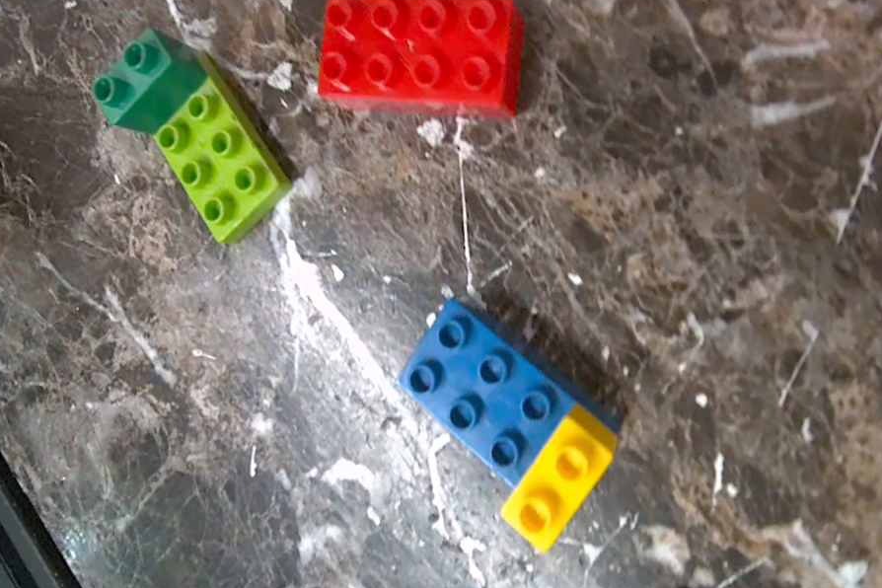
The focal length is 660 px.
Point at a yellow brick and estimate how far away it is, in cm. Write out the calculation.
Position in the image: (576, 455)
Edges: (522, 533), (600, 422)
Span in pixels = sqrt((600 - 522)^2 + (533 - 422)^2) = 136 px
Physical span: about 3.4 cm
Distance = focal length * physical span / span in pixels = 660 * 3.4 / 136 = 16.5 cm
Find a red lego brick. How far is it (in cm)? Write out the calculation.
Position in the image: (412, 51)
Edges: (322, 45), (519, 59)
Span in pixels = sqrt((519 - 322)^2 + (59 - 45)^2) = 197 px
Physical span: about 6.6 cm
Distance = focal length * physical span / span in pixels = 660 * 6.6 / 197 = 22.1 cm
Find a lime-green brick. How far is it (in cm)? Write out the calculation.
Position in the image: (215, 150)
Edges: (175, 175), (254, 125)
Span in pixels = sqrt((254 - 175)^2 + (175 - 125)^2) = 93 px
Physical span: about 3.4 cm
Distance = focal length * physical span / span in pixels = 660 * 3.4 / 93 = 24.1 cm
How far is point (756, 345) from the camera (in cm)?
20.0
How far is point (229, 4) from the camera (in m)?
0.253
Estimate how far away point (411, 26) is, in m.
0.213
